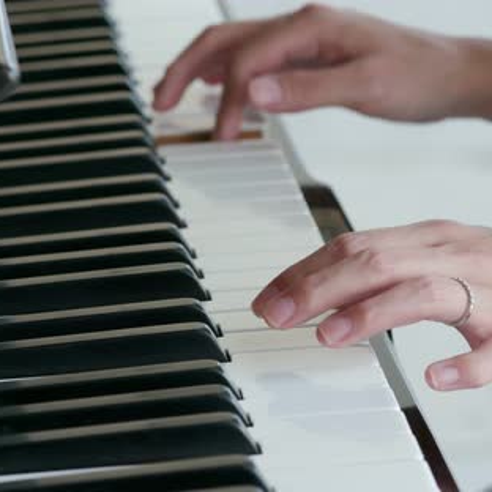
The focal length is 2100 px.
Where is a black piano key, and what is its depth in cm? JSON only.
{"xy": [117, 445], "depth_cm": 67.1}
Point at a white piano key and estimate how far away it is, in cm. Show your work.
Position in the image: (336, 439)
Edge pixels: (256, 439), (413, 439)
Span in pixels = 413 - 256 = 157 px
True span ≈ 5.3 cm
Distance = focal length × true span / span in pixels = 2100 × 5.3 / 157 = 70.9 cm
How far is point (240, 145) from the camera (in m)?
0.942
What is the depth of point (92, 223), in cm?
80.1
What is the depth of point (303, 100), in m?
0.927
